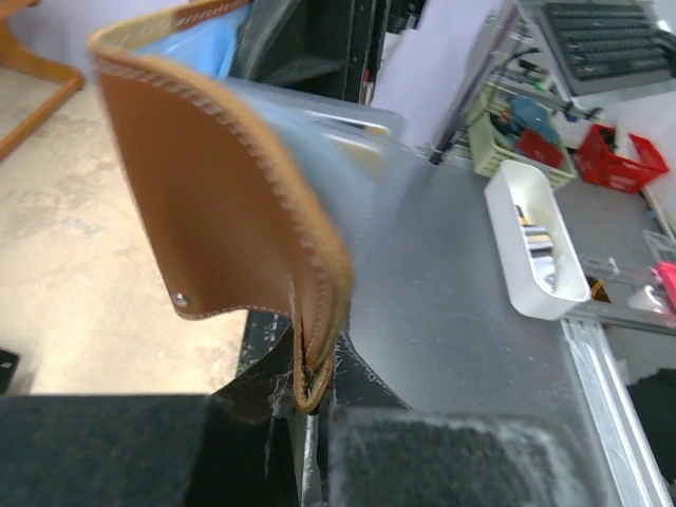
Taking depth into account, what's the distance between pixel (336, 424) and pixel (132, 368) in cm? 55.0 centimetres
Taking depth into account, what's the distance between pixel (658, 289) and pixel (636, 87) in cm? 42.0 centimetres
Taking depth into account, what's the distance between pixel (31, 270) and pixel (630, 191) in cm? 334.3 centimetres
Let me know the depth of pixel (636, 87). Answer in cm. 65.8 centimetres
Work out how far pixel (31, 270) is from the camera's viewpoint. Answer in cm. 54.0 centimetres
What's the depth of pixel (630, 191) in this frame in cm? 281.6 centimetres
